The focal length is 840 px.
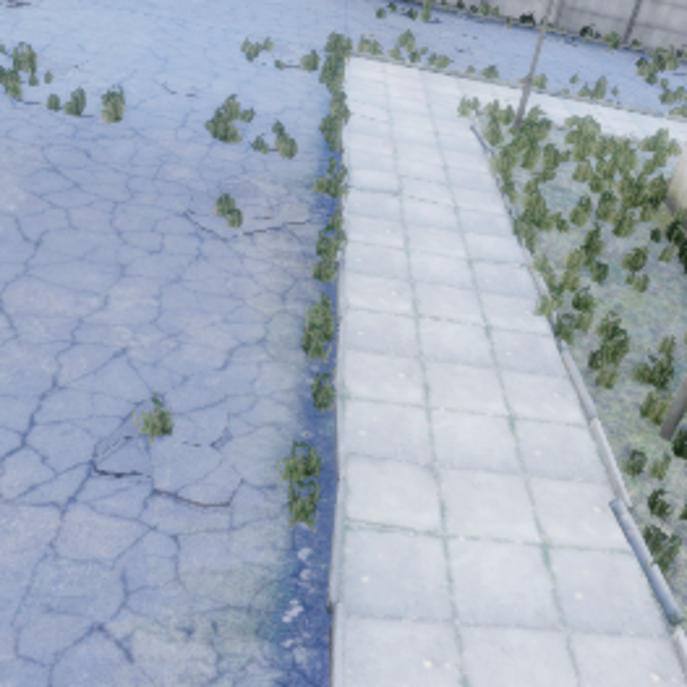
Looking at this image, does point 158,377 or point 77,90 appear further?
point 77,90

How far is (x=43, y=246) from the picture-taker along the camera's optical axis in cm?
1135

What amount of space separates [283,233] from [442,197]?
367 cm

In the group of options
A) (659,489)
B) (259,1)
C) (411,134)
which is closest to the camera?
(659,489)

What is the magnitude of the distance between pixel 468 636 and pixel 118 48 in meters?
16.0

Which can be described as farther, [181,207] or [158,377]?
[181,207]

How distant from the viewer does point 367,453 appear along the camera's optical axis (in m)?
8.89

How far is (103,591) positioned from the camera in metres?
7.04

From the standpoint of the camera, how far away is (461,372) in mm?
10427

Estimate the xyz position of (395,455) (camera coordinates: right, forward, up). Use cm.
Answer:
(61, 892, -118)

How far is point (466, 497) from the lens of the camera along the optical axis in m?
8.53

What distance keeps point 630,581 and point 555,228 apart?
8.25 m

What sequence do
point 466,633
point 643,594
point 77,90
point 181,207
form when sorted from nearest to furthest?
point 466,633 → point 643,594 → point 181,207 → point 77,90

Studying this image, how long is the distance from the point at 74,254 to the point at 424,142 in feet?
28.2

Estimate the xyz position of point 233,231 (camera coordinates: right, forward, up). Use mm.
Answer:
(-1541, 12596, 1686)

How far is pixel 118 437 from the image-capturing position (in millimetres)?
8487

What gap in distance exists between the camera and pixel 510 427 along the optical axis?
31.6ft

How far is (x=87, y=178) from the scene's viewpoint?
13245 millimetres

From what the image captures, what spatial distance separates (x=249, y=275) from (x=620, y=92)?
1707 centimetres

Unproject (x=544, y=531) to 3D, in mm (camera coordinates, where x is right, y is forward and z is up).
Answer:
(2060, 8285, -1878)

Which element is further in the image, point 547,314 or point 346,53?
point 346,53

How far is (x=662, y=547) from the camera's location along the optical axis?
8.17 meters

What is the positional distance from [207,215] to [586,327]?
587 centimetres
